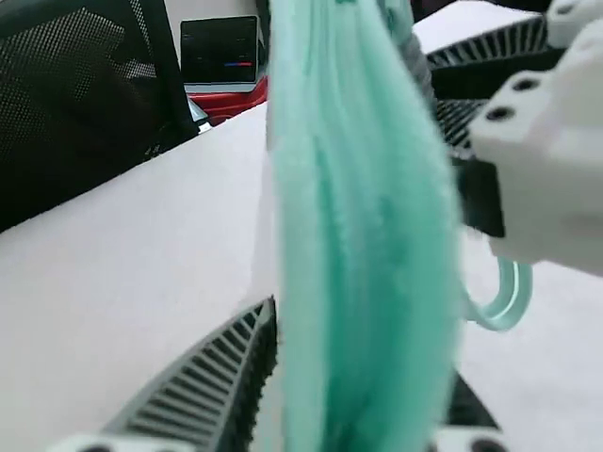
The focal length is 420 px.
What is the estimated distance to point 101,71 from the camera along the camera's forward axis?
514 mm

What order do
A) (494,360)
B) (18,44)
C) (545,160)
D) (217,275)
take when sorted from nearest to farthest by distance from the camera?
1. (545,160)
2. (494,360)
3. (217,275)
4. (18,44)

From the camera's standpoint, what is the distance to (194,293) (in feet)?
0.984

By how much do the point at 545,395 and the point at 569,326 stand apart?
0.041m

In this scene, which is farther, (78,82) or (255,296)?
(78,82)

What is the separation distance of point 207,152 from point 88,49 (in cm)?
21.8

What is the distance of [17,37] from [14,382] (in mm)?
349

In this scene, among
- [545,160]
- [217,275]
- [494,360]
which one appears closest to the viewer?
[545,160]

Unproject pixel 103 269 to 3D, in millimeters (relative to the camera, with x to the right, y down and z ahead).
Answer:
(-159, 33, 341)

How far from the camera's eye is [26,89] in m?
0.465

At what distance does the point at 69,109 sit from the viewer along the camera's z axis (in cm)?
50.6

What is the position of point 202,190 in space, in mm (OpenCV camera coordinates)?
(-88, -33, 375)

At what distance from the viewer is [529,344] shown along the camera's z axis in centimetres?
22.1

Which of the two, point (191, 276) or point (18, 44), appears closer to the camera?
point (191, 276)

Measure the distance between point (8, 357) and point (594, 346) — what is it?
36.9 cm

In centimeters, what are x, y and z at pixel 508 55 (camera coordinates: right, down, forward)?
(6.5, -5.5, 13.5)

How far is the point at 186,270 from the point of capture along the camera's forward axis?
317 mm

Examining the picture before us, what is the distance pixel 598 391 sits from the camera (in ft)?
0.654

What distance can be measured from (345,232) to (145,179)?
362 mm

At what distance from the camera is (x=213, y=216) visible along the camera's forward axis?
0.349 metres

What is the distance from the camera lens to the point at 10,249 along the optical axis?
0.390 metres

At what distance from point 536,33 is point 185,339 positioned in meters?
0.245

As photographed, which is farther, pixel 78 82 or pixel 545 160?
pixel 78 82
